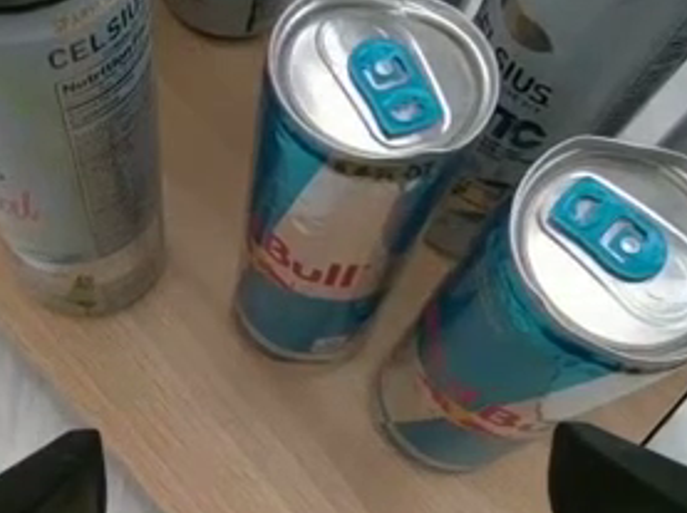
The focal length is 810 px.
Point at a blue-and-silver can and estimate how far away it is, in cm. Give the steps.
Location: (591, 296)
Edges: (473, 247), (648, 382)
Span in pixels = √((648 - 473)² + (382 - 247)²) = 221 px
Physical span ≈ 4.7 cm
Distance from the camera = focal length · physical span / span in pixels = 810 · 4.7 / 221 = 17.2 cm
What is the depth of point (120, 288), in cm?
27.9
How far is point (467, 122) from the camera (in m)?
0.18
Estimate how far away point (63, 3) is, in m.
0.15
